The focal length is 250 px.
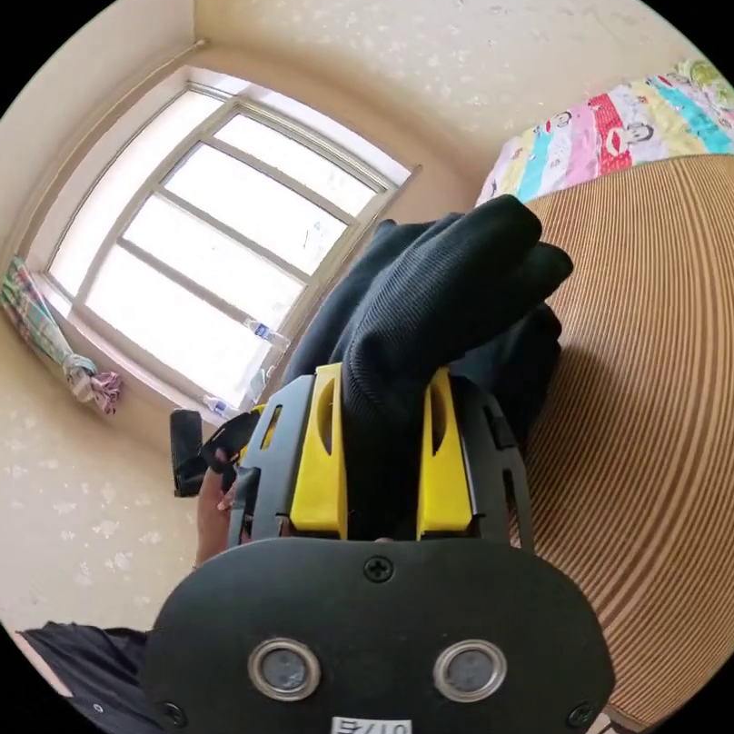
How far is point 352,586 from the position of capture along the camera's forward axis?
4.0cm

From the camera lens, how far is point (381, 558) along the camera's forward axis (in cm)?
4.5

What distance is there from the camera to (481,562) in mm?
41

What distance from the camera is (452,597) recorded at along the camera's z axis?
3.6 cm

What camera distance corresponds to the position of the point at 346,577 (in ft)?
0.14

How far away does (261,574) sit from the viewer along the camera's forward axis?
41 millimetres

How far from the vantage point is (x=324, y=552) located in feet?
0.15

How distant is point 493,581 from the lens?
0.123 feet
